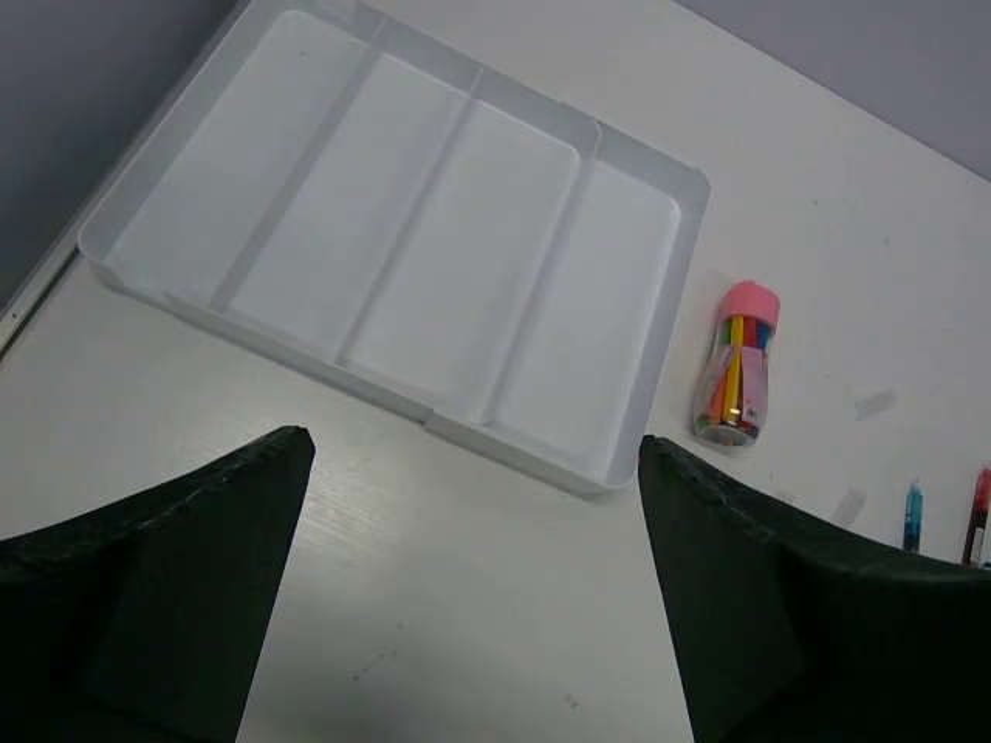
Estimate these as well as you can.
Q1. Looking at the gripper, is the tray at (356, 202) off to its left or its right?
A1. left

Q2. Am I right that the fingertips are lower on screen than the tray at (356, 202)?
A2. yes

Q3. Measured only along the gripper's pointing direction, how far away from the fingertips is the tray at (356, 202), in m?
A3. 0.287 m

